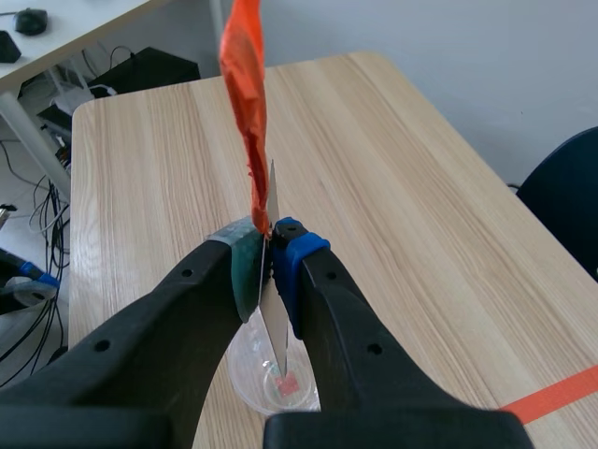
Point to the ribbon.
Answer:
[248, 102]

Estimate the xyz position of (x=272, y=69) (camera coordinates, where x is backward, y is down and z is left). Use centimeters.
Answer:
(-71.7, -30.1, 6.4)

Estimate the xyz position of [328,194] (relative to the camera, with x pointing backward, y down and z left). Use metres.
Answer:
(-0.528, -0.041, -0.034)

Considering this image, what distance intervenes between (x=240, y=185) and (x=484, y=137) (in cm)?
66.1

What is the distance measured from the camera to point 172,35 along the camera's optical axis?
4.048ft

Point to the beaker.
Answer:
(279, 386)

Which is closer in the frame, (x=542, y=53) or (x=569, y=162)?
(x=569, y=162)

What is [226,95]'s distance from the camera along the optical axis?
66.5cm

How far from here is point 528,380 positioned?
1.238 feet

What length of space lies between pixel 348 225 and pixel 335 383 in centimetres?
42.9

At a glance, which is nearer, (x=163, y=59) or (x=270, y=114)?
(x=270, y=114)

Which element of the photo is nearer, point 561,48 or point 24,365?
point 561,48

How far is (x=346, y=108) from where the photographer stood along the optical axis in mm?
646

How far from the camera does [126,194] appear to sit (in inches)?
20.73

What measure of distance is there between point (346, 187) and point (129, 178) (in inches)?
12.73

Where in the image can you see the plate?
(272, 300)

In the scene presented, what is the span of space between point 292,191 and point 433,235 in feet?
0.67

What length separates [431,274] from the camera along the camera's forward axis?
17.77 inches

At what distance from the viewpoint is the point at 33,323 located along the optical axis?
1.08 meters

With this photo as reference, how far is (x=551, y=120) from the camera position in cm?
75.6
